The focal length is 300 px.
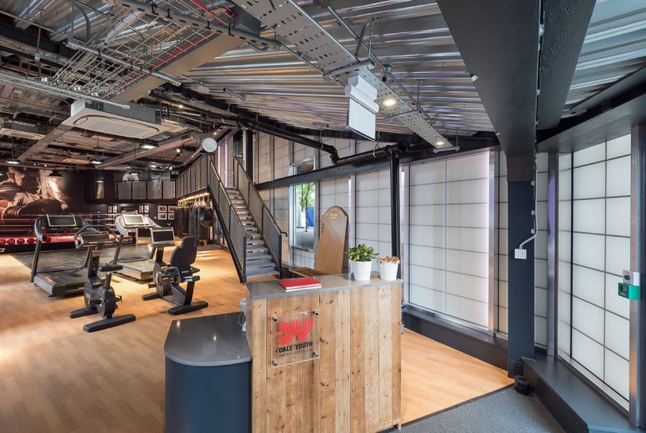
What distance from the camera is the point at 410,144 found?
478 centimetres

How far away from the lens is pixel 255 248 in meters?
7.51

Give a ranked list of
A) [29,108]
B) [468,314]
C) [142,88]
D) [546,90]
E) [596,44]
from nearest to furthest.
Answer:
[596,44] → [546,90] → [142,88] → [468,314] → [29,108]

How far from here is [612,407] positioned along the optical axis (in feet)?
8.45

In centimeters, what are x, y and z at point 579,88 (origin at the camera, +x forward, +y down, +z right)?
(217, -93, 185)

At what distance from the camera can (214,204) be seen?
8016 mm

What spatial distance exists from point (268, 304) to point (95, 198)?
18.1 metres

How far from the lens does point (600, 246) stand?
2.98 metres

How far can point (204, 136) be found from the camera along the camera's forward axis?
27.9 ft

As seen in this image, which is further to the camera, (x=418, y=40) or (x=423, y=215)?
(x=423, y=215)

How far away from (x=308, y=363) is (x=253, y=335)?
499mm

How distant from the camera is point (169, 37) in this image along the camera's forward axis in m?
2.43

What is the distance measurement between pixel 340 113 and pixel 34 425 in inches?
175

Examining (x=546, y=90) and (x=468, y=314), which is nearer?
(x=546, y=90)

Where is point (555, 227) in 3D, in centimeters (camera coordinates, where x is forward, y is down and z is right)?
(352, 13, 273)

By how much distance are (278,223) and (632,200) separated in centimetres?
845

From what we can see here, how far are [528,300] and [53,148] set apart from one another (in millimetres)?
14108

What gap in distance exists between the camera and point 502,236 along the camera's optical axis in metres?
4.03

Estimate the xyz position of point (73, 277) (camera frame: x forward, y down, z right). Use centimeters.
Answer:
(708, 145, -589)

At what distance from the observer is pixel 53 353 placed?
12.8ft

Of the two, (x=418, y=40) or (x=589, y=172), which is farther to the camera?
(x=589, y=172)

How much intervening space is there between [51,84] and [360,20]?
330cm

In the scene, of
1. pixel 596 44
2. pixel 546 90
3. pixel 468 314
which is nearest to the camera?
pixel 596 44
